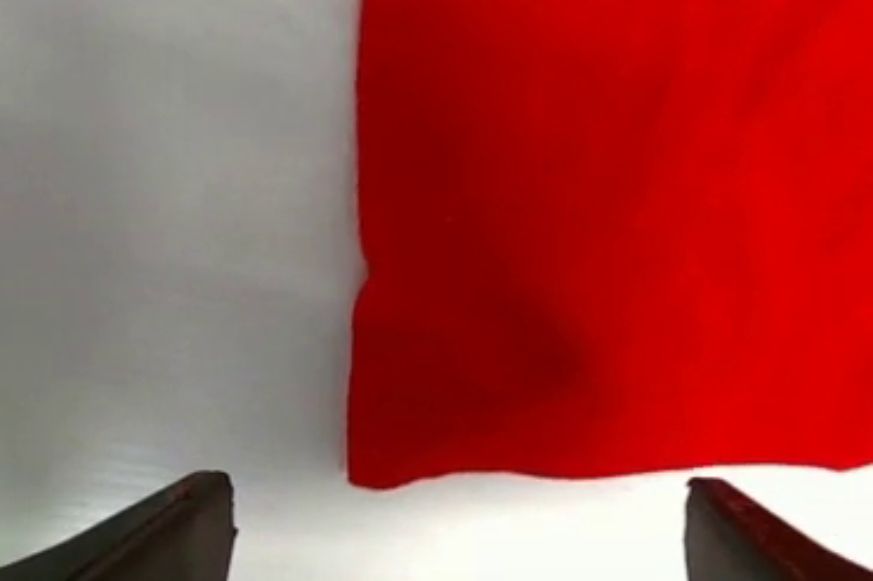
(1) Tell me how much farther the gripper must advance to line up with the wrinkled red fabric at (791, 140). [cm] Return JSON.
Solution: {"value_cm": 5}
(2) The wrinkled red fabric right of the gripper? Return JSON.
Solution: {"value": true}
